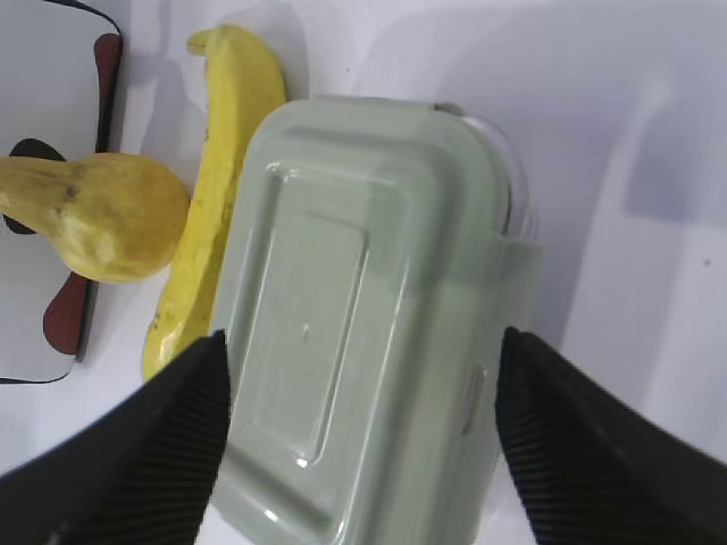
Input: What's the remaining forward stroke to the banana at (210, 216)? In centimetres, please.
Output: 13.2 centimetres
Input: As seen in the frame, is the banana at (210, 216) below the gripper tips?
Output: no
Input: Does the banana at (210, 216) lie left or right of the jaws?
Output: left
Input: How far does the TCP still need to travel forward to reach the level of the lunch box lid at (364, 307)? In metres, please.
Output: 0.038 metres
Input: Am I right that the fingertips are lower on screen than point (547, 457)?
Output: no
